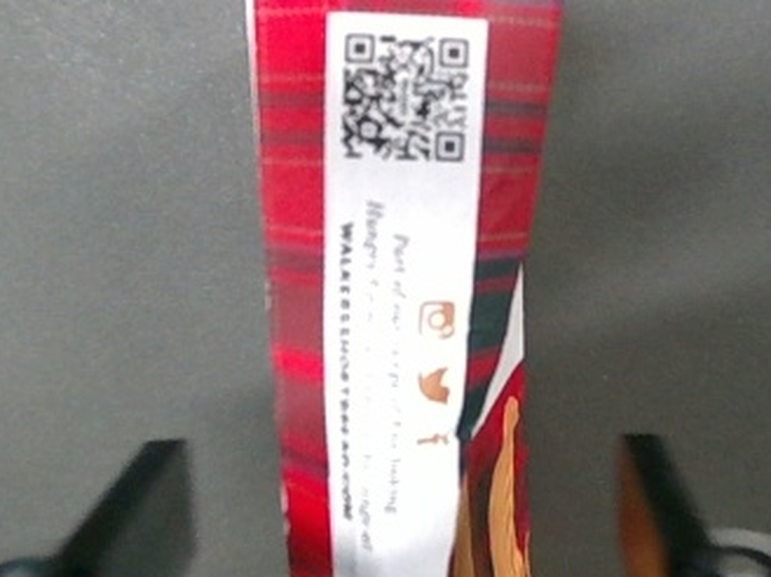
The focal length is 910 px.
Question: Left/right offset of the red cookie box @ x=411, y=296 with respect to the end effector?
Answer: 0.6 centimetres right.

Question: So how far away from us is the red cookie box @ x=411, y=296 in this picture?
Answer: Roughly 10.7 centimetres.

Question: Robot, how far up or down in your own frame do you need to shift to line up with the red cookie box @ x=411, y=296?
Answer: 4.6 centimetres up.

